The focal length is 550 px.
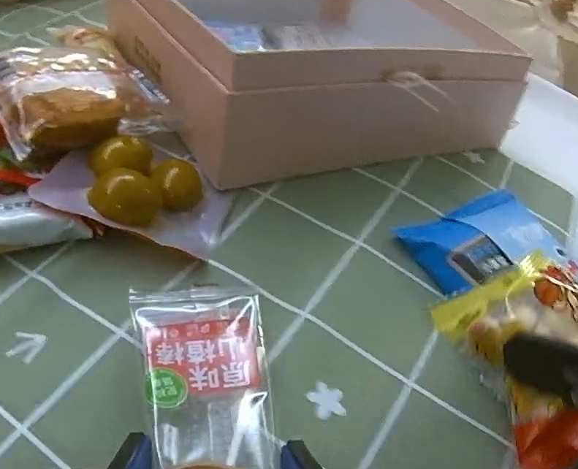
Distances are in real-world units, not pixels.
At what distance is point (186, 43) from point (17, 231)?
0.372 ft

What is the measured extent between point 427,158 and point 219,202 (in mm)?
128

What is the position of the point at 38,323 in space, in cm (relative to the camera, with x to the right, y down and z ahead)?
(-9.0, 3.1, 18.0)

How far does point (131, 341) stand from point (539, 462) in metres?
0.146

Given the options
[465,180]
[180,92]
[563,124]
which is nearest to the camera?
[180,92]

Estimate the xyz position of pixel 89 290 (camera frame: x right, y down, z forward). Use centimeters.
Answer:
(-7.5, 2.0, 19.5)

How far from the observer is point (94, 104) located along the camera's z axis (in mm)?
224

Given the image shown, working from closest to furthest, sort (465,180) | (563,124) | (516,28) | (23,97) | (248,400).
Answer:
(248,400), (23,97), (465,180), (563,124), (516,28)

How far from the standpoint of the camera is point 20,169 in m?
0.207

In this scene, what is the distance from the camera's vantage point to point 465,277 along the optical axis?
21.9cm

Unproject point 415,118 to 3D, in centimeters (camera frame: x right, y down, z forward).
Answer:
(6.6, -6.1, 27.8)

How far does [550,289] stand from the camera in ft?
0.561

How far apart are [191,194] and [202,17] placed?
8.14 inches

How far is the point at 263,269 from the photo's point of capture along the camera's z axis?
219 mm

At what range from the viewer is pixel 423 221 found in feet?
0.858

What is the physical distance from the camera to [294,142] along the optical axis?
0.248 m

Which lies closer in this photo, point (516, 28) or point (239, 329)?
point (239, 329)

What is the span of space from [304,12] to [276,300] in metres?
0.296

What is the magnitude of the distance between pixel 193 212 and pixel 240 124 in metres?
0.043

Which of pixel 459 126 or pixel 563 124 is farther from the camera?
pixel 563 124

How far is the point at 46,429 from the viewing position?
5.97 inches

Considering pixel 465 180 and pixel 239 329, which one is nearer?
pixel 239 329

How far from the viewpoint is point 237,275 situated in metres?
0.214
